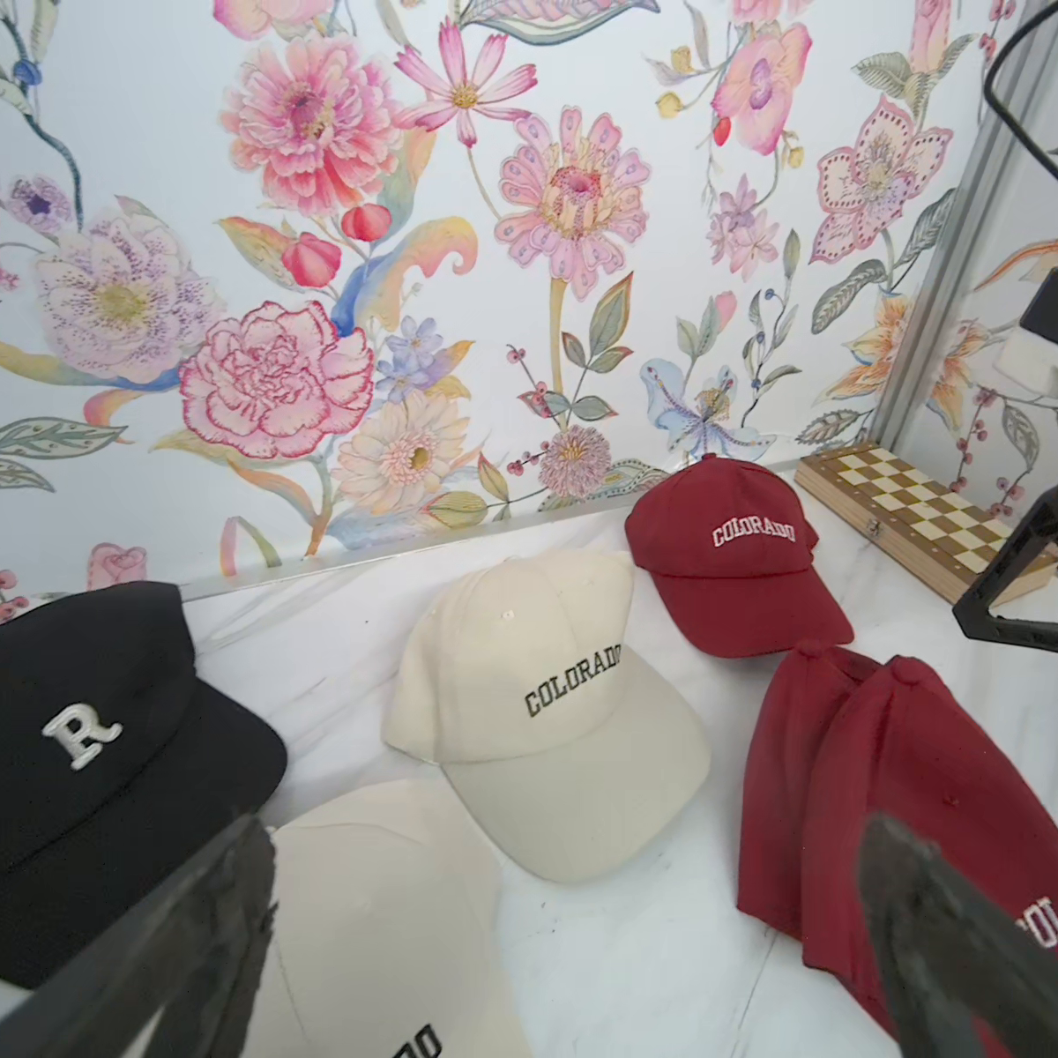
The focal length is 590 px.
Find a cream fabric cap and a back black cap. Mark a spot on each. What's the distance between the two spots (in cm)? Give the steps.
Cream fabric cap: pixel (567, 743), depth: about 40.6 cm
Back black cap: pixel (61, 765), depth: about 34.0 cm
Difference across the image: about 29.0 cm
Depth difference = 40.6 - 34.0 = 6.6 cm
Distance = sqrt(difference across the image^2 + depth difference^2) = sqrt(29.0^2 + 6.6^2) = 29.7 cm
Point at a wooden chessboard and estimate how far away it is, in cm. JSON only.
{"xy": [942, 538], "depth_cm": 60.1}
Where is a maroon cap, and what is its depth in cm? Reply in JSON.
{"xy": [719, 531], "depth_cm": 54.0}
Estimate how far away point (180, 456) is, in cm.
51.1
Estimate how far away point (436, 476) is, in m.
0.619
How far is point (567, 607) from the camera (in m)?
0.407
